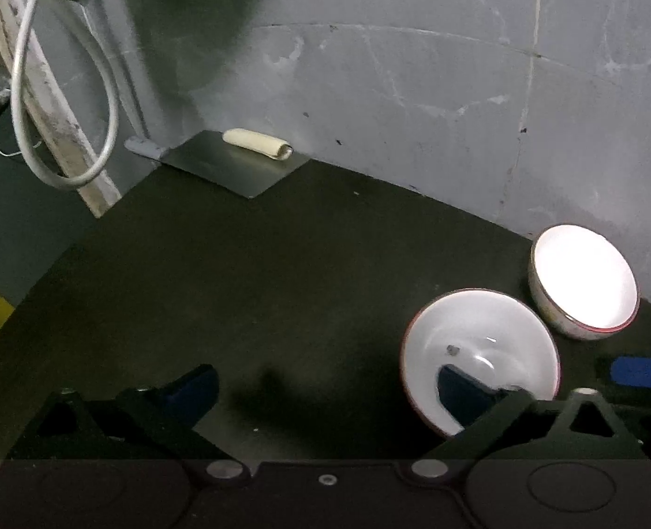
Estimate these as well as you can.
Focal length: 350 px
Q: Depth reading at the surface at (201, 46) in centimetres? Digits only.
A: 31.5
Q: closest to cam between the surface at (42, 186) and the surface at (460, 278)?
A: surface at (460, 278)
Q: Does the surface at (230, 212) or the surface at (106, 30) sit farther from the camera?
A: surface at (106, 30)
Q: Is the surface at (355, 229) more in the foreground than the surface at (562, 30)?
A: No.
